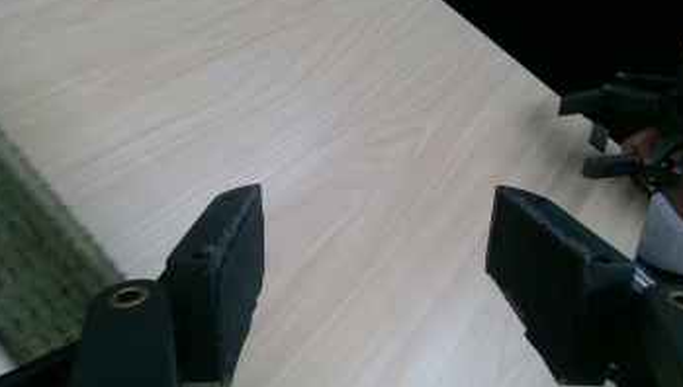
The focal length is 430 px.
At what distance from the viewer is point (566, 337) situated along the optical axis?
0.074 m

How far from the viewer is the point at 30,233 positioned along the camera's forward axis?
24.0 cm

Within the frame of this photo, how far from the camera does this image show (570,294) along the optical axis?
0.073 meters

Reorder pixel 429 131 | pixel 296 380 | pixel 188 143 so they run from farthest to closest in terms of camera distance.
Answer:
1. pixel 429 131
2. pixel 188 143
3. pixel 296 380

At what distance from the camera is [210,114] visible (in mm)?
327

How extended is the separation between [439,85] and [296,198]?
0.224 meters

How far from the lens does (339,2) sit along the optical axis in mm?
467

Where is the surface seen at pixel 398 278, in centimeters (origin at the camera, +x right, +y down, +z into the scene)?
(4.2, 6.2, 31.2)

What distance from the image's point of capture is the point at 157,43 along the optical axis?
346 mm

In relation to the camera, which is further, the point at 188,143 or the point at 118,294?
the point at 188,143

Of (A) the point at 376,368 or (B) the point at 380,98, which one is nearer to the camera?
(A) the point at 376,368

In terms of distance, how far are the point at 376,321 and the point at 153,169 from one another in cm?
18.4

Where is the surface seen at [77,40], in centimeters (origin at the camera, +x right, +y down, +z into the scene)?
(-20.3, -11.8, 32.3)

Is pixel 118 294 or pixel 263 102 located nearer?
pixel 118 294

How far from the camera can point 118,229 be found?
0.262 meters

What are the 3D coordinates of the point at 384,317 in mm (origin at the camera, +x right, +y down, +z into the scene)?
(30, 85, 293)

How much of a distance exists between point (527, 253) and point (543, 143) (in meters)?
0.417

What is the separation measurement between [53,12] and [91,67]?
0.063 metres

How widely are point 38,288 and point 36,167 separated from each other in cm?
8.2

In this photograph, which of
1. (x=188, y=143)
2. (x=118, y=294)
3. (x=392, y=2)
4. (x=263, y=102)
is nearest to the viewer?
(x=118, y=294)

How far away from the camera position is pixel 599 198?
1.448 ft

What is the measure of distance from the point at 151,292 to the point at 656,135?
0.487m

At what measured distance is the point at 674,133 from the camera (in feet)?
1.223
